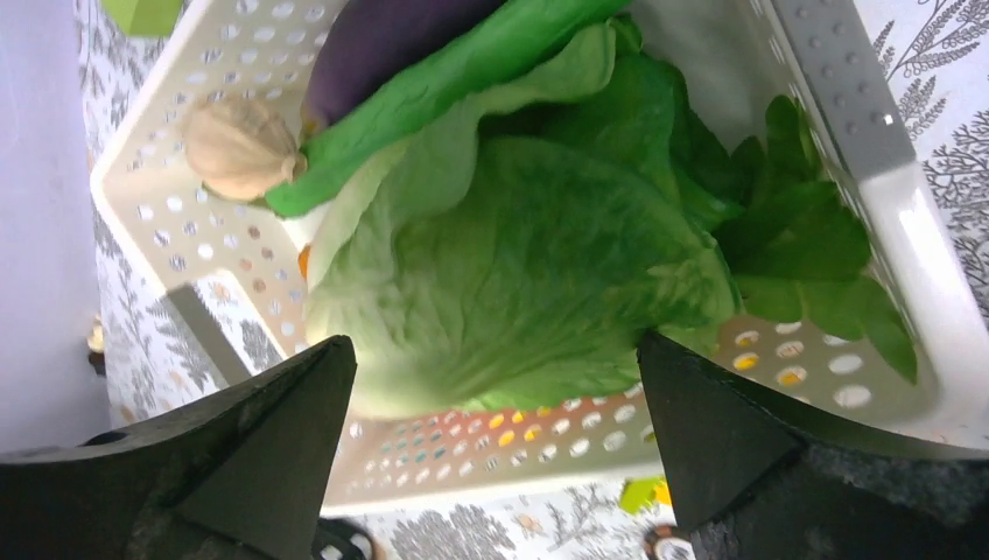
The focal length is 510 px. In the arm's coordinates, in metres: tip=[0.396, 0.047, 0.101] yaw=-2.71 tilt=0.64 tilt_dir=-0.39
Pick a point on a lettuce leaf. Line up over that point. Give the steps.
Lettuce leaf: at (525, 257)
Spot straight below the gripper: (496, 347)
Offset right in the picture ≈ 0.010 m
Offset up in the picture ≈ 0.031 m
Picture right, in the arm's axes = (cos(yaw), sin(yaw)) = (cos(-2.71), sin(-2.71)) = (-0.908, -0.418)
Picture up, in the arm's axes = (-sin(yaw), cos(yaw)) = (0.418, -0.908)
Move = offset right * picture right + offset up * picture up = 0.010 * (-0.908, -0.418) + 0.031 * (0.418, -0.908) = (0.004, -0.032) m
Target = tip + move = (0.396, 0.047) + (0.004, -0.032) = (0.400, 0.015) m
Length of the move = sqrt(0.004^2 + (-0.032)^2) = 0.032 m
Lined up before moving (within 0.02 m)? 0.032 >= 0.02, so no
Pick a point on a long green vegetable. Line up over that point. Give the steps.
Long green vegetable: at (467, 70)
Spot straight below the gripper: (496, 347)
Offset right in the picture ≈ -0.028 m
Offset up in the picture ≈ 0.075 m
Picture right, in the arm's axes = (cos(yaw), sin(yaw)) = (cos(-2.71), sin(-2.71)) = (-0.908, -0.418)
Picture up, in the arm's axes = (-sin(yaw), cos(yaw)) = (0.418, -0.908)
Move = offset right * picture right + offset up * picture up = -0.028 * (-0.908, -0.418) + 0.075 * (0.418, -0.908) = (0.057, -0.056) m
Target = tip + move = (0.396, 0.047) + (0.057, -0.056) = (0.453, -0.009) m
Length of the move = sqrt(0.057^2 + (-0.056)^2) = 0.080 m
Lined up before moving (within 0.02 m)? 0.080 >= 0.02, so no
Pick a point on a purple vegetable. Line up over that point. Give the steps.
Purple vegetable: at (373, 47)
Spot straight below the gripper: (496, 347)
Offset right in the picture ≈ -0.076 m
Offset up in the picture ≈ 0.083 m
Picture right, in the arm's axes = (cos(yaw), sin(yaw)) = (cos(-2.71), sin(-2.71)) = (-0.908, -0.418)
Picture up, in the arm's axes = (-sin(yaw), cos(yaw)) = (0.418, -0.908)
Move = offset right * picture right + offset up * picture up = -0.076 * (-0.908, -0.418) + 0.083 * (0.418, -0.908) = (0.104, -0.044) m
Target = tip + move = (0.396, 0.047) + (0.104, -0.044) = (0.500, 0.003) m
Length of the move = sqrt(0.104^2 + (-0.044)^2) = 0.113 m
Lined up before moving (within 0.02 m)? 0.113 >= 0.02, so no
